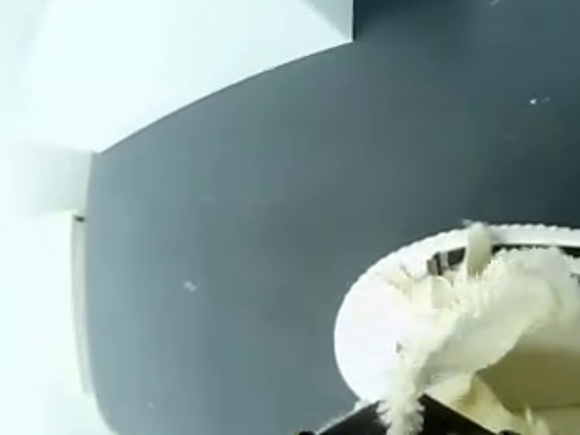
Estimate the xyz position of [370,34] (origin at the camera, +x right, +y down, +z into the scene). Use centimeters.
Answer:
(4.8, -12.7, 24.7)

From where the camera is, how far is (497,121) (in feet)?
0.629

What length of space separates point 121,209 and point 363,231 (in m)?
0.304

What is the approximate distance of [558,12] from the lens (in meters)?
0.172

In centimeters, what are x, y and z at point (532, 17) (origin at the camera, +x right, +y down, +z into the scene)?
(13.4, -12.7, 18.2)

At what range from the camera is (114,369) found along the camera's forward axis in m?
0.432

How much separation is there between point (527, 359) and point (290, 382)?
0.173 m

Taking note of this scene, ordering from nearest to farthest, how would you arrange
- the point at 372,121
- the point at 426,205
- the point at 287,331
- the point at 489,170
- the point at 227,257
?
the point at 489,170 → the point at 426,205 → the point at 372,121 → the point at 287,331 → the point at 227,257

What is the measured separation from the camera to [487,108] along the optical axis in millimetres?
196

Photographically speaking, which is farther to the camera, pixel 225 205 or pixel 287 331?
pixel 225 205

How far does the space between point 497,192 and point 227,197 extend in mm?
201

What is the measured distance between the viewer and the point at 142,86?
0.307 m

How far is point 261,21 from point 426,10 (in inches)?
4.21

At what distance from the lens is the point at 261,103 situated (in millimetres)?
299

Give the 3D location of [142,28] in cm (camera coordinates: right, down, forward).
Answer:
(-10.4, -12.1, 22.3)

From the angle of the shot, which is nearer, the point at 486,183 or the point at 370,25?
the point at 486,183

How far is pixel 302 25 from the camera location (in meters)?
0.233

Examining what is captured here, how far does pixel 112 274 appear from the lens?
1.411 ft

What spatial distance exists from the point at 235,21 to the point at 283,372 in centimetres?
23.7

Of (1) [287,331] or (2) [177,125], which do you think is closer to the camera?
(1) [287,331]

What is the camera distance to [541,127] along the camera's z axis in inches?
6.94

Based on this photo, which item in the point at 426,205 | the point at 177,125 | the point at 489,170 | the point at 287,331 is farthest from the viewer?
the point at 177,125

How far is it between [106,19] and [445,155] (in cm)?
22.6
